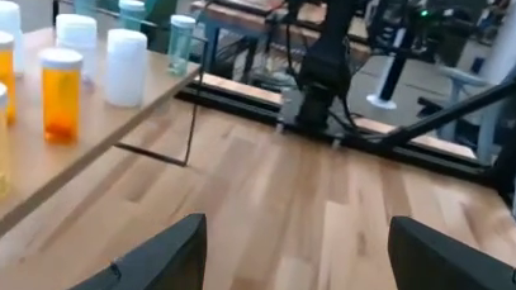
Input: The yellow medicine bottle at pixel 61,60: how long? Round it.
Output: It measures roughly 6 cm.
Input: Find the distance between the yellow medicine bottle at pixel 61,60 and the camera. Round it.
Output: Estimated at 27 cm.
